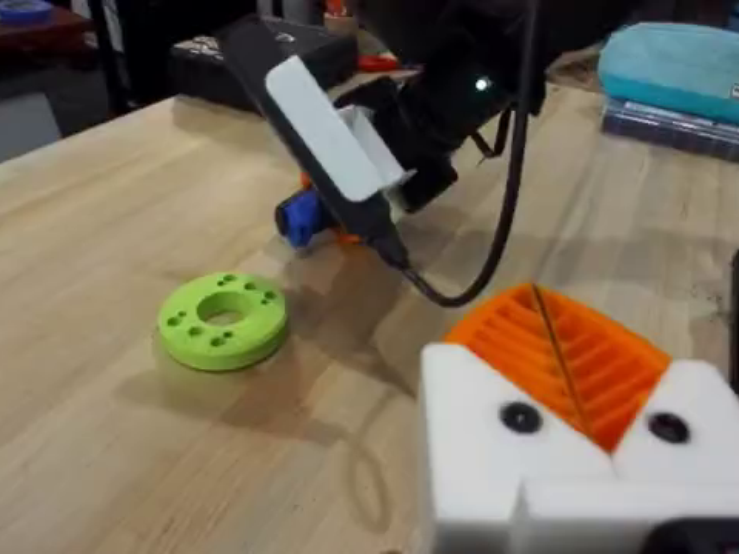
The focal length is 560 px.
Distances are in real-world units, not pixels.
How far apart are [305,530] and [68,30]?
58.03 inches

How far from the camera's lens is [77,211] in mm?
537

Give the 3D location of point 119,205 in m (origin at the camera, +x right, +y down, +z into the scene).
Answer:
(-0.238, -0.068, 0.548)

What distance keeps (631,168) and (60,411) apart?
637 mm

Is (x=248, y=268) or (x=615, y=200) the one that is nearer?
(x=248, y=268)

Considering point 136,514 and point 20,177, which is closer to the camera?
point 136,514

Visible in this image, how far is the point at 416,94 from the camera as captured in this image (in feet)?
1.223

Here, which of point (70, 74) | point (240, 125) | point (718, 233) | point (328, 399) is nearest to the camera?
point (328, 399)

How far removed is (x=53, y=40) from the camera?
1.371m

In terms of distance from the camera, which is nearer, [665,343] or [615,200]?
[665,343]

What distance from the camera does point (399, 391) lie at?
0.374m

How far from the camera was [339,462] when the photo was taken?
0.329 metres

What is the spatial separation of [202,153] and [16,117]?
107.0 cm

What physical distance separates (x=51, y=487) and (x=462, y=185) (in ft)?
1.511

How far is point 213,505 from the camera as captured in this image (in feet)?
1.004

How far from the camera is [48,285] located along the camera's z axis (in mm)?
449

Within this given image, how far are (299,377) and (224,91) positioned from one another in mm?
495

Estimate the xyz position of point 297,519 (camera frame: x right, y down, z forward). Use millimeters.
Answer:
(-38, 130, 301)

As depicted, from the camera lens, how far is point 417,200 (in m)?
0.423

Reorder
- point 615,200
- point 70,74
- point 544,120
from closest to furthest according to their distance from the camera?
1. point 615,200
2. point 544,120
3. point 70,74

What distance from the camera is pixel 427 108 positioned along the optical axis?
370mm

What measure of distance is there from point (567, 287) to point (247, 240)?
0.934 feet

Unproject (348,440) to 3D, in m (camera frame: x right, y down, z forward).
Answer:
(-0.012, 0.100, 0.342)
